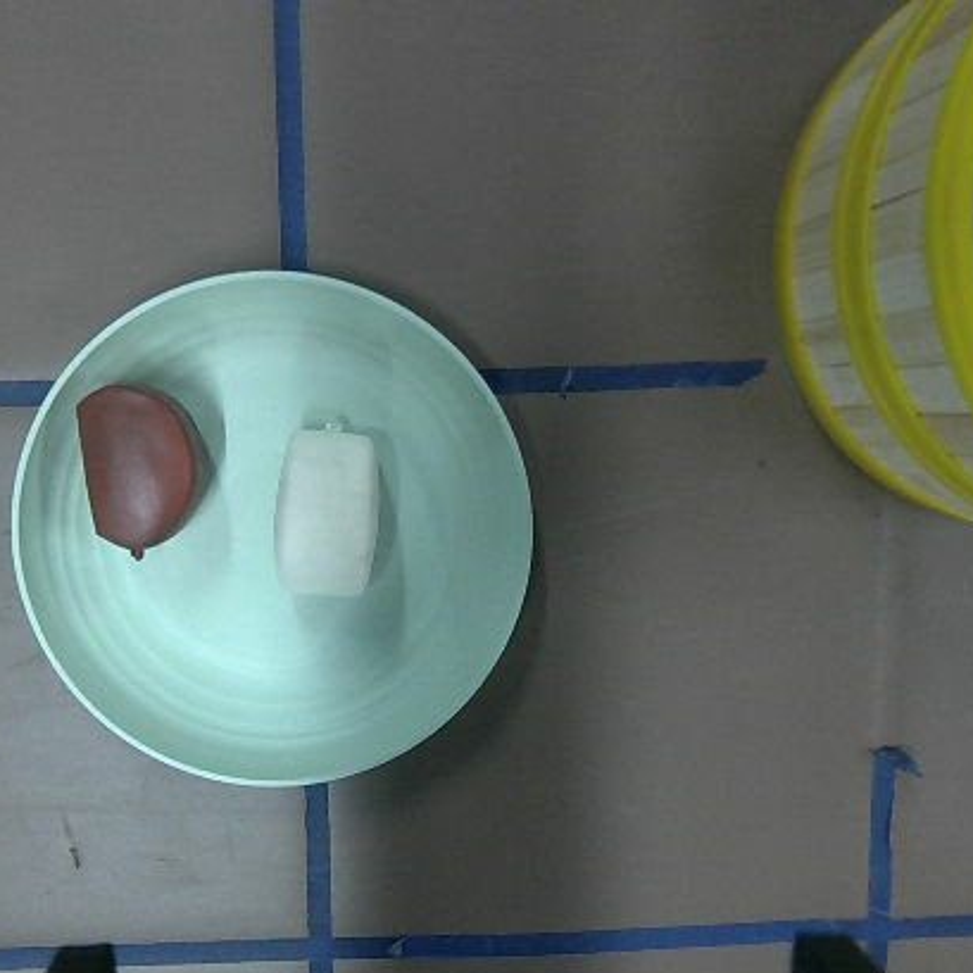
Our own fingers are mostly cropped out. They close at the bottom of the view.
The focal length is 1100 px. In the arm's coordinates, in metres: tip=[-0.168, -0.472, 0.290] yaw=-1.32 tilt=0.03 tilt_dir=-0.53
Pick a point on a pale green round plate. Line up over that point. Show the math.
Pale green round plate: pixel (250, 683)
Spot straight below the gripper: (381, 650)
Error right in the picture ≈ -0.054 m
Error up in the picture ≈ -0.013 m
Picture right, in the arm's axes = (cos(yaw), sin(yaw)) = (cos(-1.32), sin(-1.32)) = (0.248, -0.969)
Picture up, in the arm's axes = (-sin(yaw), cos(yaw)) = (0.969, 0.248)
Move = error right × picture right + error up × picture up = -0.054 × (0.248, -0.969) + (-0.013) × (0.969, 0.248) = (-0.026, 0.049) m
Goal = tip + move = (-0.168, -0.472) + (-0.026, 0.049) = (-0.194, -0.423) m
Distance to move = √((-0.026)² + 0.049²) = 0.055 m
Already lined up (within 0.02 m)? 0.055 ≥ 0.02, so no
